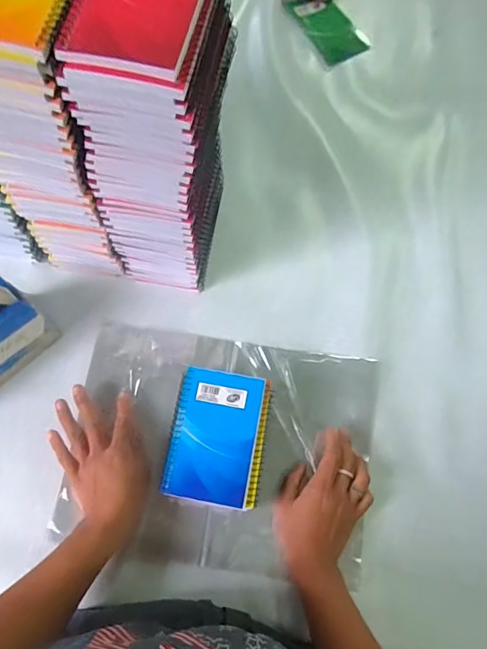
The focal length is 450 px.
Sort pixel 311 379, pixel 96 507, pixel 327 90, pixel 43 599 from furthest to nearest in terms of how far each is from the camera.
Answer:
pixel 327 90 > pixel 311 379 > pixel 96 507 > pixel 43 599

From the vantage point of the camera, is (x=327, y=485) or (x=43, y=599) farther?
(x=327, y=485)

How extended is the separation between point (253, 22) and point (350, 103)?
193 millimetres

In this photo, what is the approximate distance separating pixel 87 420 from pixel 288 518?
233 mm

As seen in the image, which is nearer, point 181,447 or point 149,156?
point 149,156

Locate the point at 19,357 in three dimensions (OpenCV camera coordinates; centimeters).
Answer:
(-25.4, 3.9, 49.2)

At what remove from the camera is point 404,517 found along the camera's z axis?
470 millimetres

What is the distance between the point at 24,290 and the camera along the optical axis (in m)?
0.565

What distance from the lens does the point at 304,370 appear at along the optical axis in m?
0.526

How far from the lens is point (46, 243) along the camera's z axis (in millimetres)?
516

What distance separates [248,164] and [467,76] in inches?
13.93

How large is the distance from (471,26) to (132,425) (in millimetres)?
753

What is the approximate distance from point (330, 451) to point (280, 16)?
64.4 cm

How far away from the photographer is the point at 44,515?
44.2cm

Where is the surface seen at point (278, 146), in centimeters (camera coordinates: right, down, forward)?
(4.3, -22.5, 63.7)

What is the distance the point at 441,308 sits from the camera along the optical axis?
569mm

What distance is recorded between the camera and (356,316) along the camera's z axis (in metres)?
0.559

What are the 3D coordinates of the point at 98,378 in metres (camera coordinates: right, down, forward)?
(-0.167, 0.065, 0.503)

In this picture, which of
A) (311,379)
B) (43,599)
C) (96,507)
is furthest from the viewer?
(311,379)

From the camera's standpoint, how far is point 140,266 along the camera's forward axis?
0.543 meters

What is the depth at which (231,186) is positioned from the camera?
1.982 ft

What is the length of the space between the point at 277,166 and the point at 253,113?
0.272 feet
